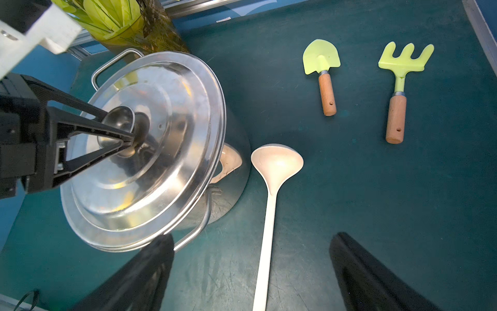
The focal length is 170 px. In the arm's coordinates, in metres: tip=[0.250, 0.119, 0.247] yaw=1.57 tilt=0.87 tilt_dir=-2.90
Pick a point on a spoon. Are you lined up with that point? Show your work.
Spoon: at (277, 161)
Spot straight below the gripper: (285, 230)
Gap right in the image ≈ -0.004 m
Gap up in the image ≈ 0.108 m
Image right, in the arm's axes = (cos(yaw), sin(yaw)) = (cos(1.57), sin(1.57)) = (0.001, 1.000)
Image up, in the arm's axes = (-sin(yaw), cos(yaw)) = (-1.000, 0.001)
Move = gap right × image right + gap up × image up = -0.004 × (0.001, 1.000) + 0.108 × (-1.000, 0.001) = (-0.108, -0.004) m
Goal = tip + move = (0.250, 0.119) + (-0.108, -0.004) = (0.142, 0.115) m
Distance to move = √((-0.108)² + (-0.004)²) = 0.108 m
Lined up (within 0.02 m)? 0.108 ≥ 0.02, so no
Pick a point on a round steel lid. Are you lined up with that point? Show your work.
Round steel lid: at (130, 198)
Spot straight below the gripper: (285, 230)
Gap right in the image ≈ -0.157 m
Gap up in the image ≈ 0.034 m
Image right, in the arm's axes = (cos(yaw), sin(yaw)) = (cos(1.57), sin(1.57)) = (0.001, 1.000)
Image up, in the arm's axes = (-sin(yaw), cos(yaw)) = (-1.000, 0.001)
Move = gap right × image right + gap up × image up = -0.157 × (0.001, 1.000) + 0.034 × (-1.000, 0.001) = (-0.034, -0.157) m
Goal = tip + move = (0.250, 0.119) + (-0.034, -0.157) = (0.216, -0.038) m
Distance to move = √((-0.034)² + (-0.157)²) = 0.161 m
Lined up (within 0.02 m)? 0.161 ≥ 0.02, so no
